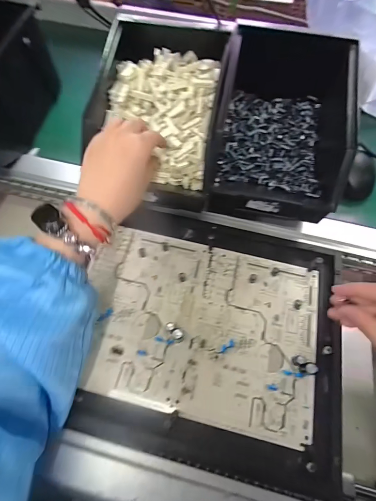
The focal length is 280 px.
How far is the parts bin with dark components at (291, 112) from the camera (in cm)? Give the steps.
Opposite edges: (282, 28), (282, 219)
Real size ≈ 25.5 cm
Size in pixels = 219 − 28 = 191 px
Depth = focal length × real size / size in pixels = 280 × 25.5 / 191 = 37.4 cm
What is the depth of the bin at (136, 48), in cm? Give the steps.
Opposite edges: (187, 20), (159, 202)
Real size ≈ 24.0 cm
Size in pixels = √((187 − 159)² + (202 − 20)²) = 184 px
Depth = focal length × real size / size in pixels = 280 × 24.0 / 184 = 36.5 cm
